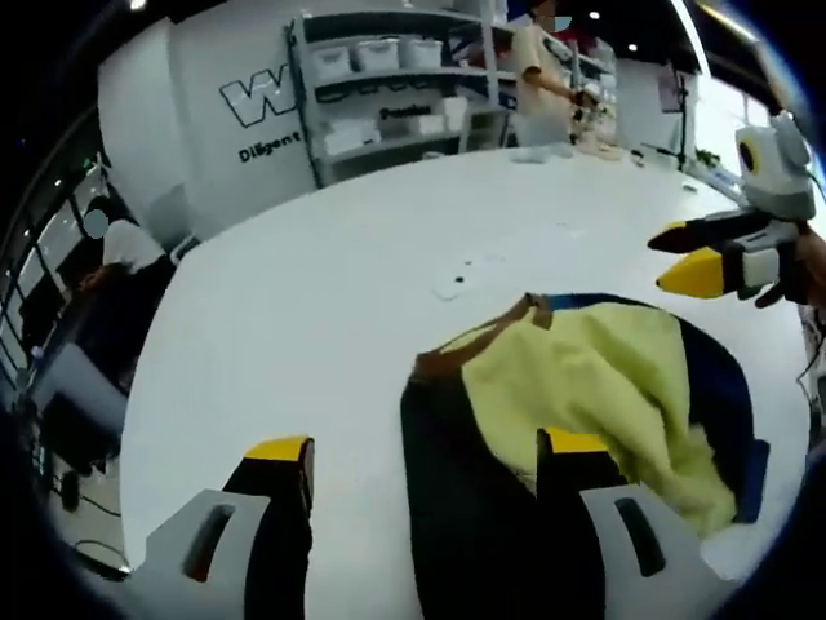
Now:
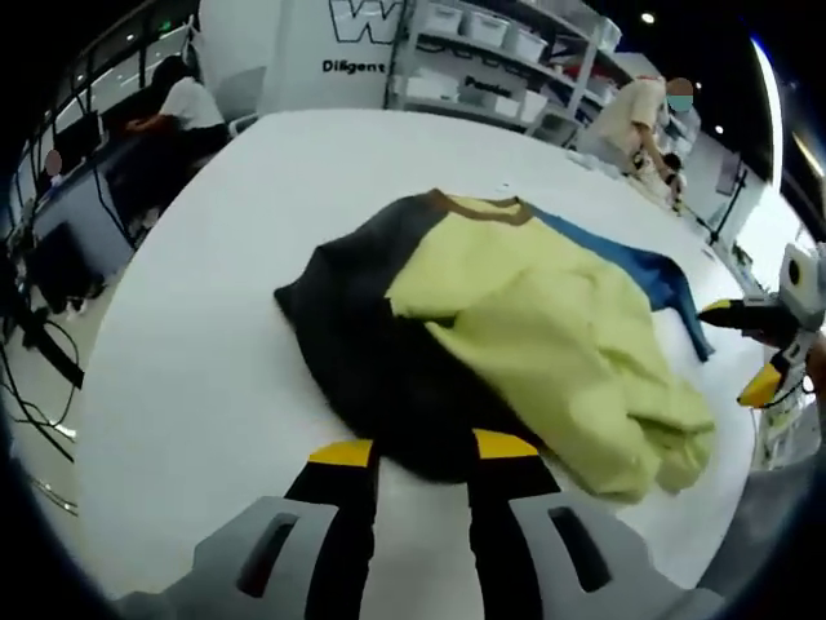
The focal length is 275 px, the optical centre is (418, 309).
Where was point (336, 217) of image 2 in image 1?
hidden
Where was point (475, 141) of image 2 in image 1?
[405, 201]
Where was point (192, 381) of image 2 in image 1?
out of view
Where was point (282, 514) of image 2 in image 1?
on the gripper
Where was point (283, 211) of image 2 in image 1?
[211, 465]
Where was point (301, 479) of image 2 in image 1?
on the gripper
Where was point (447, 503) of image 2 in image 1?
out of view
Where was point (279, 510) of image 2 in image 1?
on the gripper
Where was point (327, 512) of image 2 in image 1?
on the gripper
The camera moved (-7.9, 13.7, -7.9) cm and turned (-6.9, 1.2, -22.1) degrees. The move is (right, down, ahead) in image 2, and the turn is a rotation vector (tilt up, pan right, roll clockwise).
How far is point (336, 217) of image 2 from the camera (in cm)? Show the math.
Same point in image 1: hidden, so can't triangulate
Estimated depth ≈ 24.5 cm
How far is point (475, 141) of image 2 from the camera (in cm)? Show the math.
Same point in image 1: (405, 201)
Lens distortion: too large to triangulate
Estimated depth ≈ 56.0 cm
